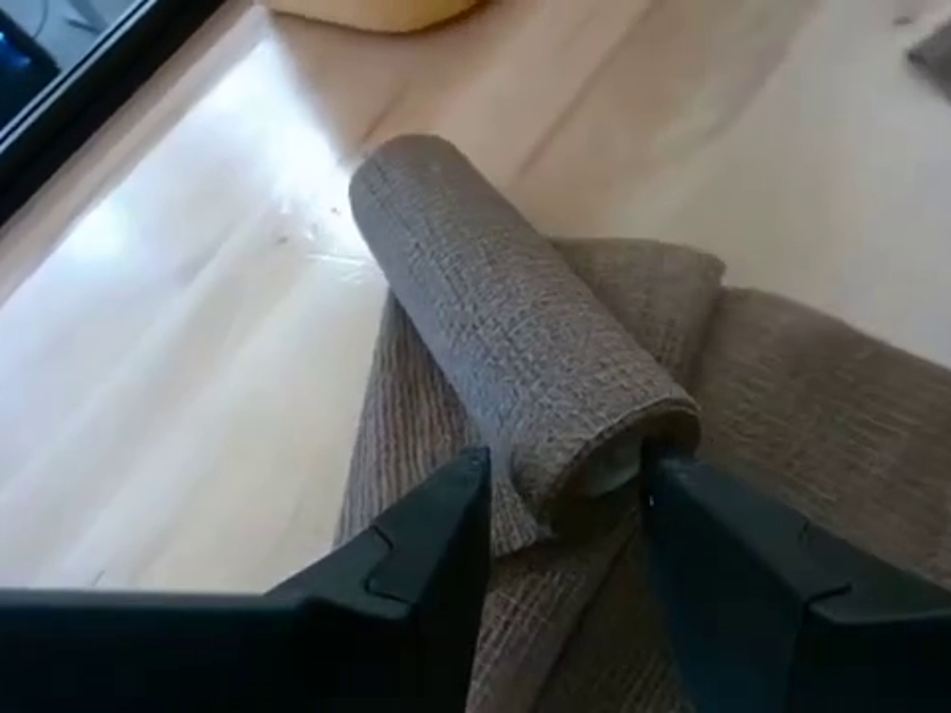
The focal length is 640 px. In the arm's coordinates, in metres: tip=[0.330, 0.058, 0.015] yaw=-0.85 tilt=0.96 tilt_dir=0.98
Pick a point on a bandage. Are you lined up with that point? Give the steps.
Bandage: at (516, 325)
Going straight down, the gripper lands at: (558, 473)
Error right in the picture ≈ -0.005 m
Error up in the picture ≈ 0.028 m
Picture right, in the arm's axes = (cos(yaw), sin(yaw)) = (cos(-0.85), sin(-0.85)) = (0.660, -0.751)
Picture up, in the arm's axes = (-sin(yaw), cos(yaw)) = (0.751, 0.660)
Move = error right · picture right + error up · picture up = -0.005 · (0.660, -0.751) + 0.028 · (0.751, 0.660) = (0.018, 0.022) m
New position = tip + move = (0.330, 0.058) + (0.018, 0.022) = (0.348, 0.080) m
Distance to move = √(0.018² + 0.022²) = 0.028 m
Lined up (within 0.02 m)? 0.028 ≥ 0.02, so no
